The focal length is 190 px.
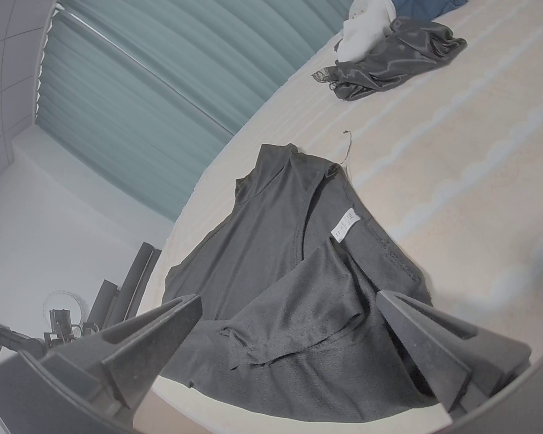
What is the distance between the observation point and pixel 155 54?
1.09 m

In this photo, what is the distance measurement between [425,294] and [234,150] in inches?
37.71

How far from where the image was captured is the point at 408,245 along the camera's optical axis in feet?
0.40

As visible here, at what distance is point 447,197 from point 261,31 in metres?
1.61

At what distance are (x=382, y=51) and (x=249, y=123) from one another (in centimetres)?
102.7

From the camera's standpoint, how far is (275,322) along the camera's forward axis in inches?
6.59

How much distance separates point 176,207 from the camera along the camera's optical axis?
2435 millimetres

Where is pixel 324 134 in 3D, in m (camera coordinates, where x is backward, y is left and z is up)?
(-0.299, -0.088, 0.138)

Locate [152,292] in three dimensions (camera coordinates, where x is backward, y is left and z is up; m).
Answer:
(-0.731, 0.507, -0.325)

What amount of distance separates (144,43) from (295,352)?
199.1cm

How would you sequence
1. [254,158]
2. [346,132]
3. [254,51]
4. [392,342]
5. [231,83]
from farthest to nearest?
1. [231,83]
2. [254,51]
3. [254,158]
4. [346,132]
5. [392,342]

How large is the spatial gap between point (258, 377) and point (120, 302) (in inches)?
95.12

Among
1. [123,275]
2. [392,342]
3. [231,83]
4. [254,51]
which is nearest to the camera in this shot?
[392,342]

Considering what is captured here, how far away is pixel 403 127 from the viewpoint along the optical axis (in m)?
0.17

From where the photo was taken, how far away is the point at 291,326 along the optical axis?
15.8cm

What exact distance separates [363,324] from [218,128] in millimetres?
1814

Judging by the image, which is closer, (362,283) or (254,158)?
(362,283)

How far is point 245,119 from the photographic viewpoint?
5.080 feet

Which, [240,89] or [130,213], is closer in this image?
[240,89]

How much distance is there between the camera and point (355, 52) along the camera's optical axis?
24.4 centimetres

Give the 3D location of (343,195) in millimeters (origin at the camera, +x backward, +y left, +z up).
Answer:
(-196, -76, 22)

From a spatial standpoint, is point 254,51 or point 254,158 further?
point 254,51

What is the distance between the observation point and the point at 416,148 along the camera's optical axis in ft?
0.48
